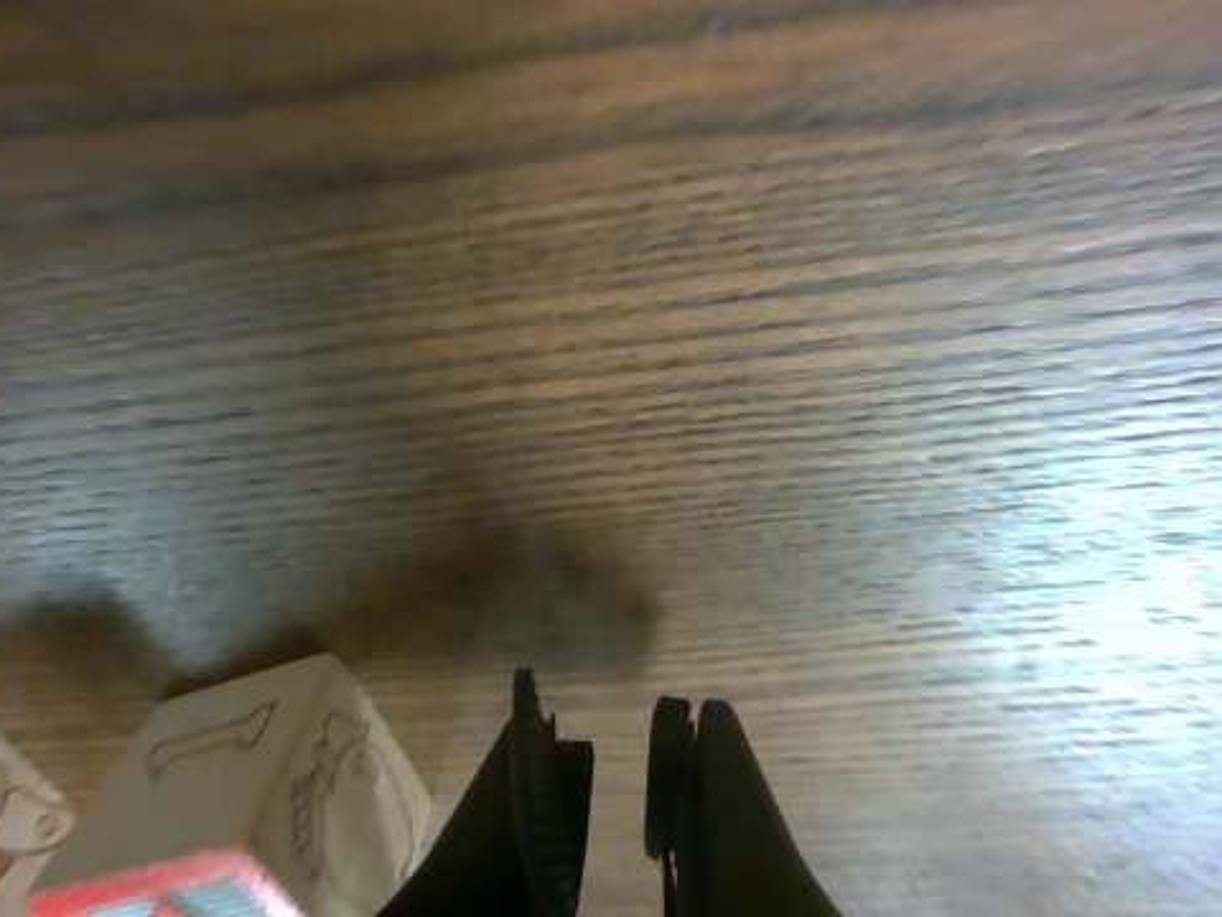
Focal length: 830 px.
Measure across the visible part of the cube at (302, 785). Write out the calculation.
Physical size ≈ 4.0 cm
Endpoints: (103, 785), (421, 785)
Apparent size = 421 − 103 = 318 px
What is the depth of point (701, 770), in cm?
7.4
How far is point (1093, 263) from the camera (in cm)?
8.1
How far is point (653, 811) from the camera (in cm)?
9.0
